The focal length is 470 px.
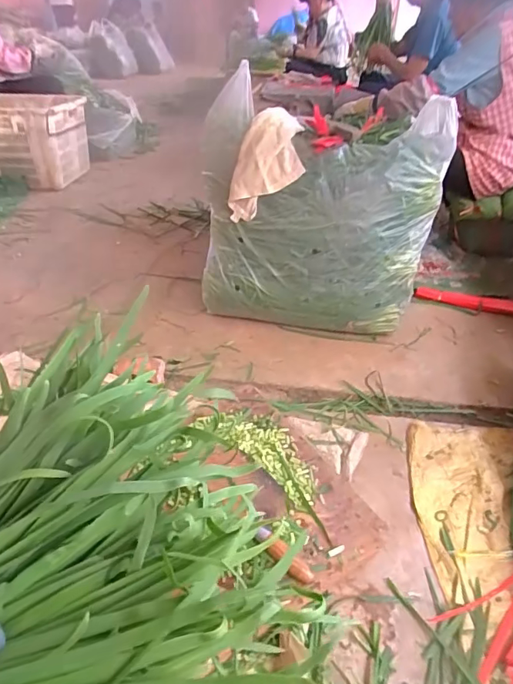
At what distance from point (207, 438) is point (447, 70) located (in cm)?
163.1

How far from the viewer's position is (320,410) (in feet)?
3.618

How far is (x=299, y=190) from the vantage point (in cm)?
120.7

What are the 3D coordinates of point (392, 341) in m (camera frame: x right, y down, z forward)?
(0.389, -0.001, 1.351)

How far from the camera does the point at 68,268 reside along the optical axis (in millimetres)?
1755

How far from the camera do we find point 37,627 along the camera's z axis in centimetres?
28.4

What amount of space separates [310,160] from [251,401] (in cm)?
64.7

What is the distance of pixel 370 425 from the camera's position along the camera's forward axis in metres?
1.069

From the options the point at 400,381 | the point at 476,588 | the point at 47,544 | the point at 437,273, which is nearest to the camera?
the point at 47,544

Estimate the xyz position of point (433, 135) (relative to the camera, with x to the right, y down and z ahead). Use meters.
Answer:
(0.434, -0.508, 1.160)

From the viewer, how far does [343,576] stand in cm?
76.4

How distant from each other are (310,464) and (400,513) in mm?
185

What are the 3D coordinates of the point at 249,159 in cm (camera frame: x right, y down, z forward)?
(-1.6, -45.6, 117.8)

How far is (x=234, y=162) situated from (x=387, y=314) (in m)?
0.588

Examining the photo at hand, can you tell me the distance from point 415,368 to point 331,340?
24.2 centimetres

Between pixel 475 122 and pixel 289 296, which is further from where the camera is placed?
pixel 475 122

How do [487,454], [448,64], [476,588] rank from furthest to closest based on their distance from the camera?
[448,64], [487,454], [476,588]

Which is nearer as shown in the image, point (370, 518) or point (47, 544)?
point (47, 544)

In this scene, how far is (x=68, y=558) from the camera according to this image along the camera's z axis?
31.0 centimetres

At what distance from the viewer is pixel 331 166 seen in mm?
1179

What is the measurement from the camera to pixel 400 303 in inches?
51.84

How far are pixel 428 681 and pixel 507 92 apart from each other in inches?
64.19

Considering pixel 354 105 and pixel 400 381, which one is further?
pixel 354 105
